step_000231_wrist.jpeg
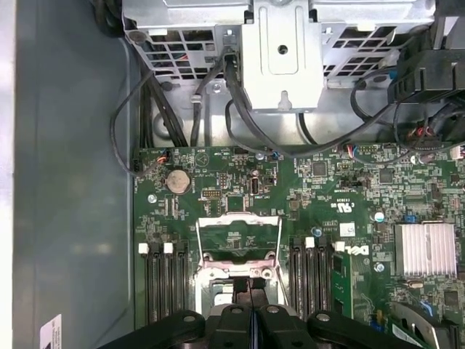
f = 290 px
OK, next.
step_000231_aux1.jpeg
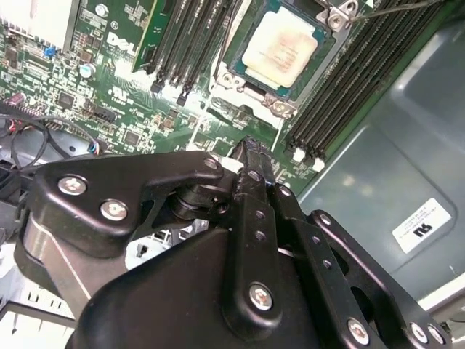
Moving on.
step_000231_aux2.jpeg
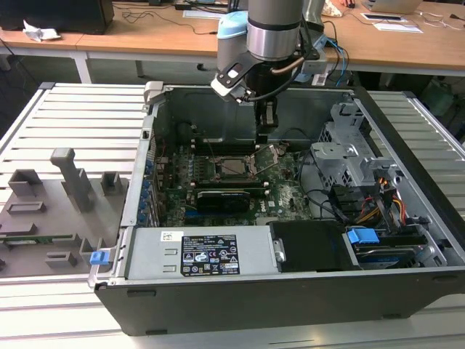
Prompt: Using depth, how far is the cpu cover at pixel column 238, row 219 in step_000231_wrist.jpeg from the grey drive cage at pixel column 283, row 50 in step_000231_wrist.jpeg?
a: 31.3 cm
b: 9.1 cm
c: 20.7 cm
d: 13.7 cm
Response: d: 13.7 cm

